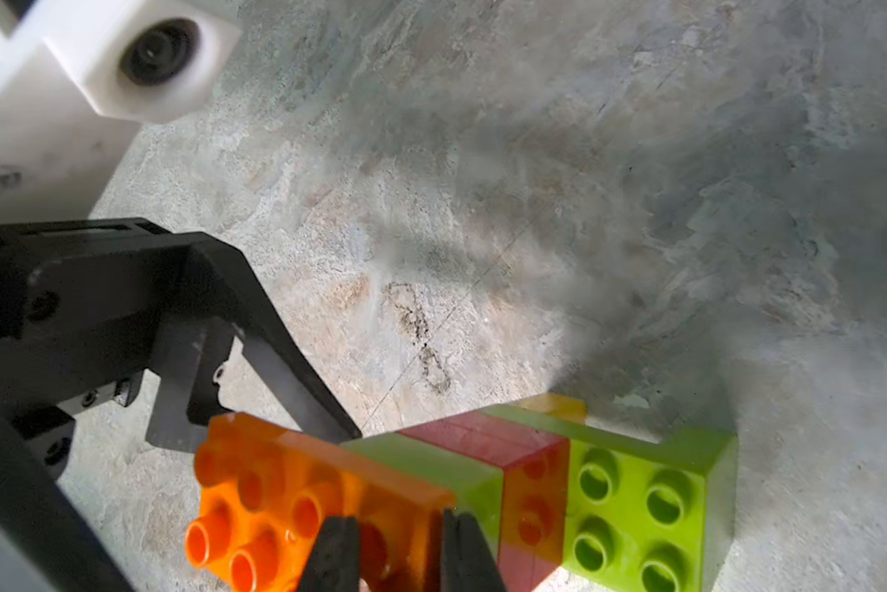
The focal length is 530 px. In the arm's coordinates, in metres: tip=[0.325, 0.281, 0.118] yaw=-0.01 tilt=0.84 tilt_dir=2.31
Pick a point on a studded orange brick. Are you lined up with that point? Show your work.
Studded orange brick: pixel (274, 510)
Going straight down, the gripper lands at: (393, 543)
Gap right in the picture ≈ -0.028 m
Gap up in the picture ≈ 0.000 m
Picture right, in the arm's axes = (cos(yaw), sin(yaw)) = (cos(-0.01), sin(-0.01)) = (1.000, -0.010)
Picture up, in the arm's axes = (-sin(yaw), cos(yaw)) = (0.010, 1.000)
Move = gap right × picture right + gap up × picture up = -0.028 × (1.000, -0.010) + 0.000 × (0.010, 1.000) = (-0.028, 0.000) m
Goal = tip + move = (0.325, 0.281) + (-0.028, 0.000) = (0.297, 0.281) m
Length of the move = √((-0.028)² + 0.000²) = 0.028 m
Lined up (within 0.02 m)? 0.028 ≥ 0.02, so no
